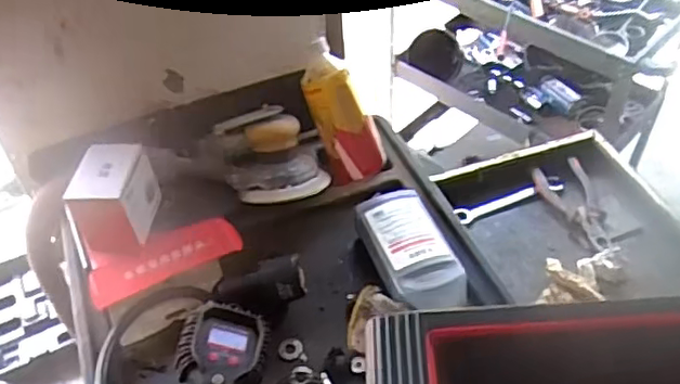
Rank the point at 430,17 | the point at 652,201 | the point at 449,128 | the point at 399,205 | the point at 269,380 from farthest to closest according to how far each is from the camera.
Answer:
the point at 449,128 > the point at 430,17 > the point at 652,201 > the point at 399,205 > the point at 269,380

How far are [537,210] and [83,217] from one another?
63.0cm

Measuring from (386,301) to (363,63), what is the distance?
0.951 meters

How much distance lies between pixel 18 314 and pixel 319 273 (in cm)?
105.4

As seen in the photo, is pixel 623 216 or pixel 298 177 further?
pixel 623 216

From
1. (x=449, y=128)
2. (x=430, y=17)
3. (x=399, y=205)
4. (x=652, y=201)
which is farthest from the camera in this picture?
(x=449, y=128)

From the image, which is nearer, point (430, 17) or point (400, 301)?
point (400, 301)

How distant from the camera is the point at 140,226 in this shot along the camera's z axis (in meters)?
0.642

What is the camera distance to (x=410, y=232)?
0.687 m

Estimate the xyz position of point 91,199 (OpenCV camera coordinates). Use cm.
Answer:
(-22.7, 0.6, 59.5)

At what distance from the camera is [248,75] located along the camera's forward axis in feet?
2.389

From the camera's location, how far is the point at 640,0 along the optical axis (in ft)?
4.072

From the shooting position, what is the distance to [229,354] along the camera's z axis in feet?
1.914

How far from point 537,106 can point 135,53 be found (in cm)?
103.1

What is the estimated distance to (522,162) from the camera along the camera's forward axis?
0.985 m

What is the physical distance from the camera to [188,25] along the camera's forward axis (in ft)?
2.239

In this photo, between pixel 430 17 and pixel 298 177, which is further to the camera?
pixel 430 17

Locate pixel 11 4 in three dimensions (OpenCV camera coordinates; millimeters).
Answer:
(-289, -164, 572)

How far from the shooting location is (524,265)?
0.909 m

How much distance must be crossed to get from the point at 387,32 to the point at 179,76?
33.88 inches

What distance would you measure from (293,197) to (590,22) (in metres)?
0.795

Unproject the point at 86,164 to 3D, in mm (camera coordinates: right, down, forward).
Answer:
(-242, -26, 620)

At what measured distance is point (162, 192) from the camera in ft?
2.257
